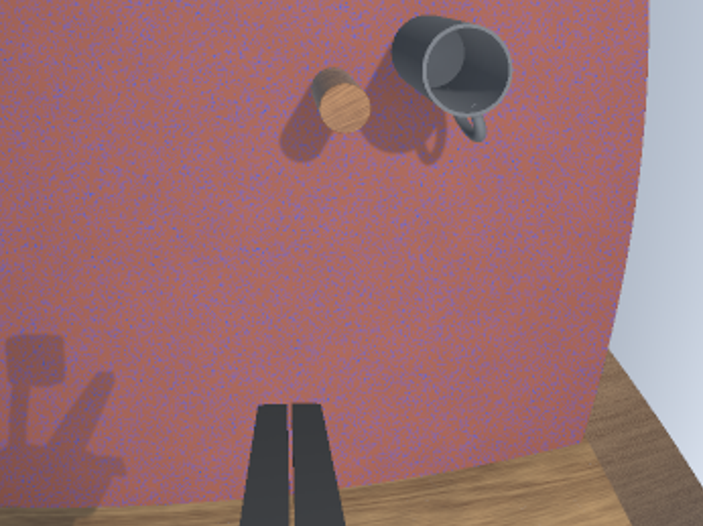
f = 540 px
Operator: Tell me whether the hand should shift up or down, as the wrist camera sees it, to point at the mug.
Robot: up
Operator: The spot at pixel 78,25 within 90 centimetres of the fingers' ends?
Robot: yes
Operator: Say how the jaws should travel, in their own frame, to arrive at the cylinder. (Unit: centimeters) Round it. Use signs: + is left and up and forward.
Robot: [-4, +2, +32]
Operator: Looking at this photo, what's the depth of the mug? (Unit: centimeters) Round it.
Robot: 45
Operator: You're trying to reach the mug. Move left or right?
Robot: right
